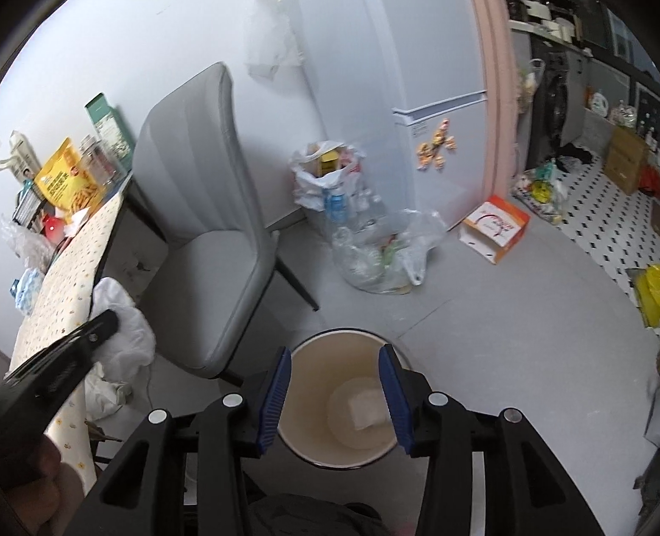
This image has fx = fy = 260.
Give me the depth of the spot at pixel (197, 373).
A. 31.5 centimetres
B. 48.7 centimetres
B. 48.7 centimetres

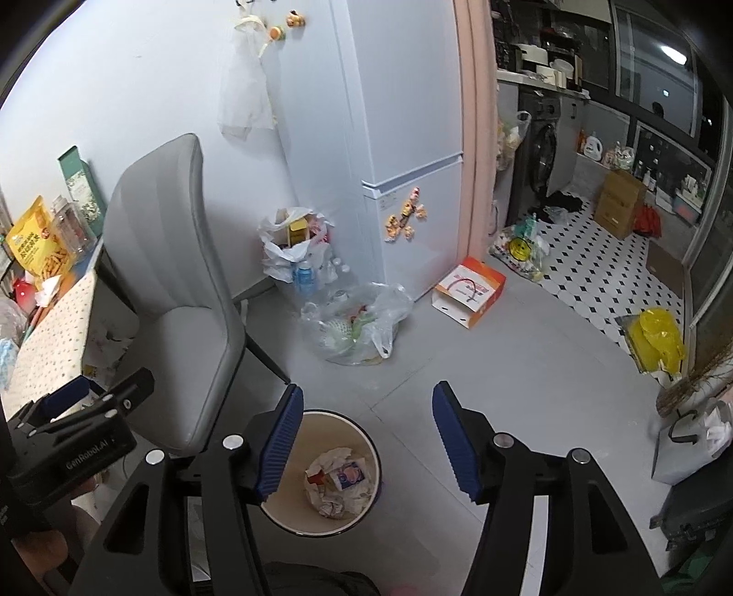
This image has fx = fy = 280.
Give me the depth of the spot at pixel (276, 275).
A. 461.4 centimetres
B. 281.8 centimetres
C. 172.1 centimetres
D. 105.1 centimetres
D. 105.1 centimetres

